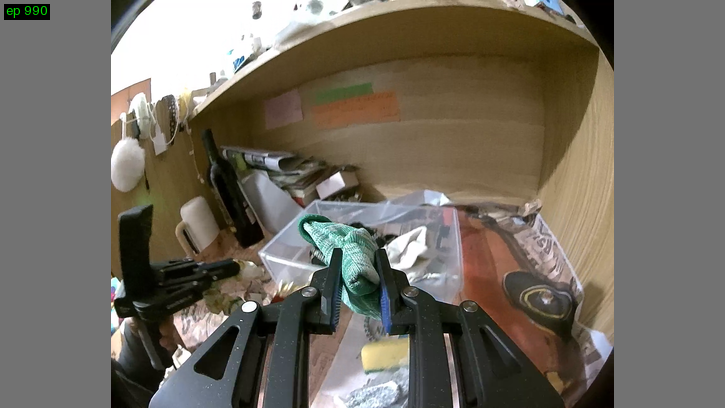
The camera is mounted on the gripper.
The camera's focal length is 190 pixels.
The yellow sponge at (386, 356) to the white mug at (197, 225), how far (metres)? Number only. 0.464
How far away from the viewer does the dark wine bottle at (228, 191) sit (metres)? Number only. 0.360
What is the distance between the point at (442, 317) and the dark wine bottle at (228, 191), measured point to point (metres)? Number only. 0.442
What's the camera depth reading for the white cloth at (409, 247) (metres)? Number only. 0.263
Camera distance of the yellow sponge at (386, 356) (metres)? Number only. 0.136
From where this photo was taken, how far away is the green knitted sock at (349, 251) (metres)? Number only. 0.109
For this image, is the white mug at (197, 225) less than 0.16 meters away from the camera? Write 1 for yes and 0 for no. 0
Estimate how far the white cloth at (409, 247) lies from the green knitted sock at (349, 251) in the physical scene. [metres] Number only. 0.176
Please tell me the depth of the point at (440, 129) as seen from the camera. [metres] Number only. 0.335
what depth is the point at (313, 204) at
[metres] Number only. 0.358
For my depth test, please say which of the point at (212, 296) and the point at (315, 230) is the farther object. point at (212, 296)
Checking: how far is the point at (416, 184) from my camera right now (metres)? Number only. 0.416
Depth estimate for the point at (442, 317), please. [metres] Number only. 0.065
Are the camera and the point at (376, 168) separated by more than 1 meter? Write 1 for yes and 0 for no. 0
